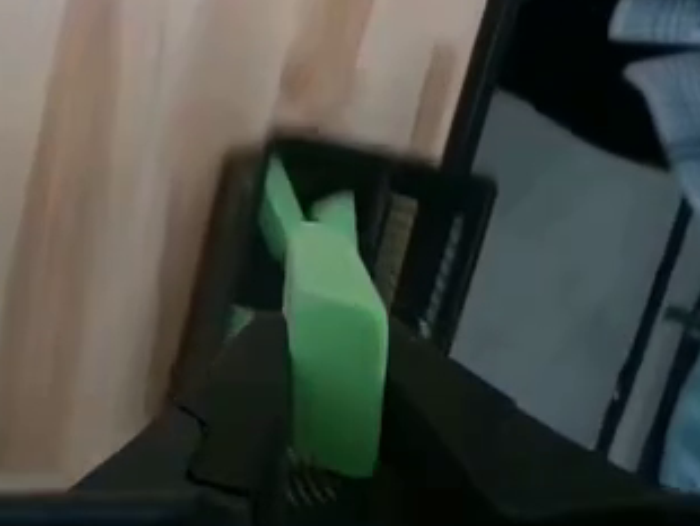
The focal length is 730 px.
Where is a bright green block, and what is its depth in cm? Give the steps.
Position in the image: (328, 321)
Edge pixels: (290, 351), (387, 351)
Size in the image = 387 - 290 = 97 px
True size ≈ 1.1 cm
Distance = focal length · true size / size in the image = 730 · 1.1 / 97 = 8.3 cm
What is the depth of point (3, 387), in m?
0.274
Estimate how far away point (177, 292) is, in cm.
29.9
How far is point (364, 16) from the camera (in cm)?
30.6
